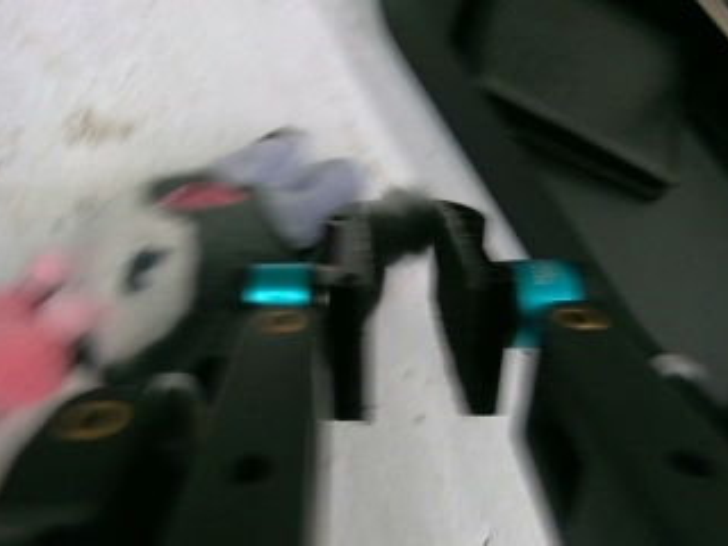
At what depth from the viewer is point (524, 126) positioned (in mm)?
210

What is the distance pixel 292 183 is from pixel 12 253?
3.50 inches

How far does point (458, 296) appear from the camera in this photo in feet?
0.320

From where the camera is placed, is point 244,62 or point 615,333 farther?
point 244,62

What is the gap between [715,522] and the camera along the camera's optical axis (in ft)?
0.144

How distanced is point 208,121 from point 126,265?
94 millimetres

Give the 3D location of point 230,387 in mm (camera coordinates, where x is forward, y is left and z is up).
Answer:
(62, 17, -14)

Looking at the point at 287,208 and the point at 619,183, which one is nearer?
the point at 287,208

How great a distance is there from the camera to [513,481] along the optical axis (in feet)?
0.534

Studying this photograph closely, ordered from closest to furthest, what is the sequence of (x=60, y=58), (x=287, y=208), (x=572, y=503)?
(x=572, y=503) → (x=287, y=208) → (x=60, y=58)

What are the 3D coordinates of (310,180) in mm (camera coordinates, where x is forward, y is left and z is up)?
(136, 15, 25)

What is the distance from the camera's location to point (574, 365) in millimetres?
65

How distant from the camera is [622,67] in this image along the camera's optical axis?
0.756 ft

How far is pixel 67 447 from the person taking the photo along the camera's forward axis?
0.177 feet

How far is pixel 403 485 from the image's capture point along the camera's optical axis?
153 mm

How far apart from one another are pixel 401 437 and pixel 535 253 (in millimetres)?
86

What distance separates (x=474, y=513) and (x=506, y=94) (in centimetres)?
15.8

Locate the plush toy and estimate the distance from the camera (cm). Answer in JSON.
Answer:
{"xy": [123, 274], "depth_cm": 10.4}
